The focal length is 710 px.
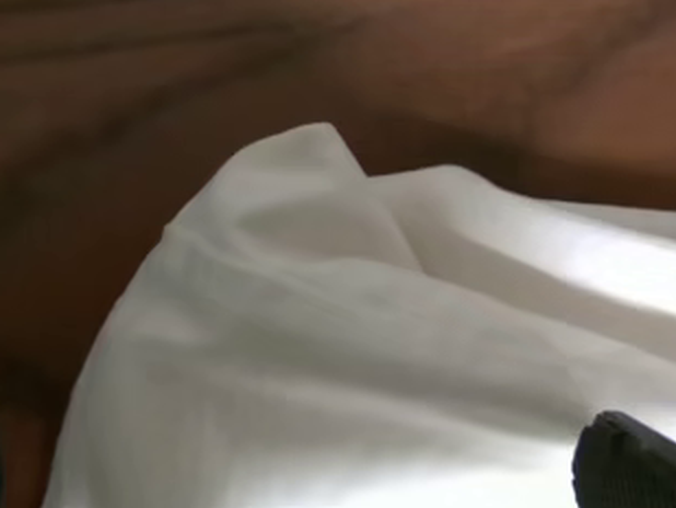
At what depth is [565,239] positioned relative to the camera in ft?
0.466

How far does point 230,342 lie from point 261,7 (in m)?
0.069

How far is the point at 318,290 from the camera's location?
129mm

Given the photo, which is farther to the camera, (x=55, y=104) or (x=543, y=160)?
(x=543, y=160)

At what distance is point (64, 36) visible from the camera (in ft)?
0.441

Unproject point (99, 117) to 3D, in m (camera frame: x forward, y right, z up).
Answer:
(0.134, -0.047, 0.027)

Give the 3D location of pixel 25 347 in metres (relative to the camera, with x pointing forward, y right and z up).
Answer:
(0.128, -0.057, -0.017)

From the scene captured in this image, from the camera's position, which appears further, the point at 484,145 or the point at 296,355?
the point at 484,145

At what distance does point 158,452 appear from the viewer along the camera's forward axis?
0.121 meters

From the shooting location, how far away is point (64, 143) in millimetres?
133

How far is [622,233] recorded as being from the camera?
14.3 centimetres

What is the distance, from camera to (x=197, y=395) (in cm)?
12.3

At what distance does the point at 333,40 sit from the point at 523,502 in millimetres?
96

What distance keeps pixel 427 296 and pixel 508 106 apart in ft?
0.158

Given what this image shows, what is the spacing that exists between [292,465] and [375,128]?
6.8 cm

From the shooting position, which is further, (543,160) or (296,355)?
(543,160)

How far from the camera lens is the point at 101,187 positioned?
0.438ft

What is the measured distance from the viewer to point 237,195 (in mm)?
132

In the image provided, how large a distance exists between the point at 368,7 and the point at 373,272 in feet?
0.190

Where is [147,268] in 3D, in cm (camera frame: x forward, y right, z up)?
(13.0, -3.5, -0.3)
